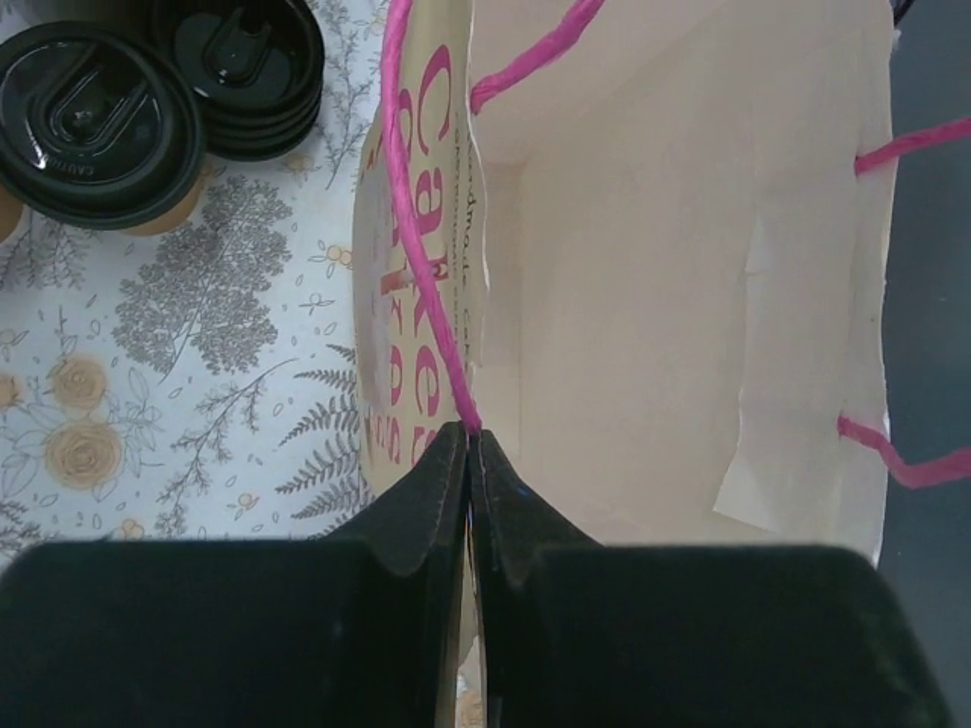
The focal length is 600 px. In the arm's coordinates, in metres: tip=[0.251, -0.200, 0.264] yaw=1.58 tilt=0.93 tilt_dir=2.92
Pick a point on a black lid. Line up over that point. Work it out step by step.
Black lid: at (99, 120)
Going straight down, the gripper lands at: (364, 406)
Gap right in the picture ≈ -0.122 m
Gap up in the picture ≈ 0.124 m
Picture right, in the arm's axes = (cos(yaw), sin(yaw)) = (cos(1.58), sin(1.58)) = (-0.009, 1.000)
Picture up, in the arm's axes = (-sin(yaw), cos(yaw)) = (-1.000, -0.009)
Move = gap right × picture right + gap up × picture up = -0.122 × (-0.009, 1.000) + 0.124 × (-1.000, -0.009) = (-0.123, -0.123) m
Target = tip + move = (0.251, -0.200) + (-0.123, -0.123) = (0.128, -0.323) m
Length of the move = √((-0.123)² + (-0.123)²) = 0.174 m
Lined up to begin with (within 0.02 m)? 0.174 ≥ 0.02, so no
